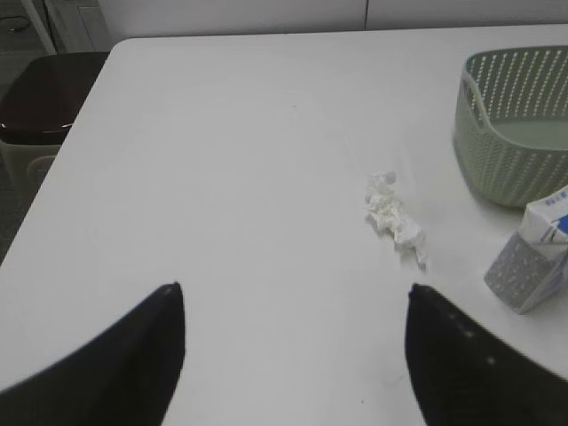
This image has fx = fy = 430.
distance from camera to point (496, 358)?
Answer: around 8.1 centimeters
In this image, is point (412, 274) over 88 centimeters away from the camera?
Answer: no
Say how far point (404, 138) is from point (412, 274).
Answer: around 18.3 centimeters
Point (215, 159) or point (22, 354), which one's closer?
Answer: point (22, 354)
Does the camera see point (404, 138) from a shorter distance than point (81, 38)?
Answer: yes
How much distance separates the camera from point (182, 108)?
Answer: around 57.2 centimeters
